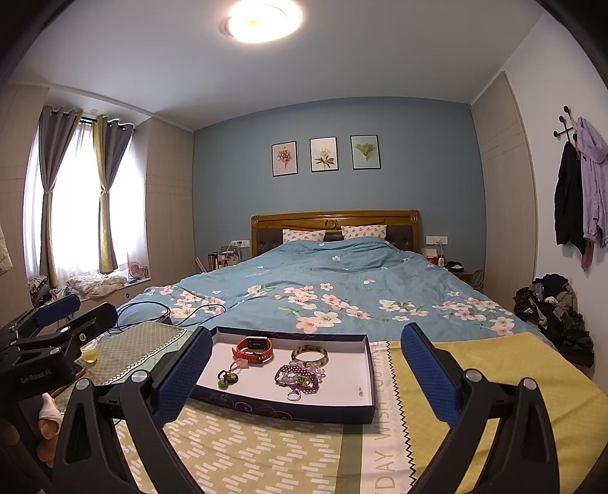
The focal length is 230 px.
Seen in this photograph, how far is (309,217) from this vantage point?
7.923 ft

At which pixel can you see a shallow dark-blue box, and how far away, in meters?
[281, 408], 0.232 meters

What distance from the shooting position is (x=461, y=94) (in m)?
1.636

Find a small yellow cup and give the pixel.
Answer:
(89, 351)

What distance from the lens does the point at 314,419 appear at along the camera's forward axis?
22.9cm

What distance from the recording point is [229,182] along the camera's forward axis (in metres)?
2.668

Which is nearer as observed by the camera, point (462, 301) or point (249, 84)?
point (462, 301)

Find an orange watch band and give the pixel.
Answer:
[254,349]

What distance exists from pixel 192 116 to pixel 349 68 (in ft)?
6.340

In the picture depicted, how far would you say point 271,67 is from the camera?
154.0 centimetres

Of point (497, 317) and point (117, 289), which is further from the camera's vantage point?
point (117, 289)

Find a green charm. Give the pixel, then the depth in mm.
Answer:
[227,378], 307 mm

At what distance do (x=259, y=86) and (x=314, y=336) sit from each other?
2.486 meters

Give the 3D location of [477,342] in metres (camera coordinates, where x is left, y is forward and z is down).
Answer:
(-0.332, 0.340, 0.153)

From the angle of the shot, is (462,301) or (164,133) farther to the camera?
(164,133)

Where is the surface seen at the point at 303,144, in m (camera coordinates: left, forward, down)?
(0.025, 2.380, -1.334)

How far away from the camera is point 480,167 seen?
1.907 metres

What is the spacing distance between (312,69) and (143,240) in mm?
2459

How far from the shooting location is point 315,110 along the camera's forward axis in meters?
2.279

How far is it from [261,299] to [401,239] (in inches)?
70.18

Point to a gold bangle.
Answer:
(309, 354)

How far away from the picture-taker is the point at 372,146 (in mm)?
2200
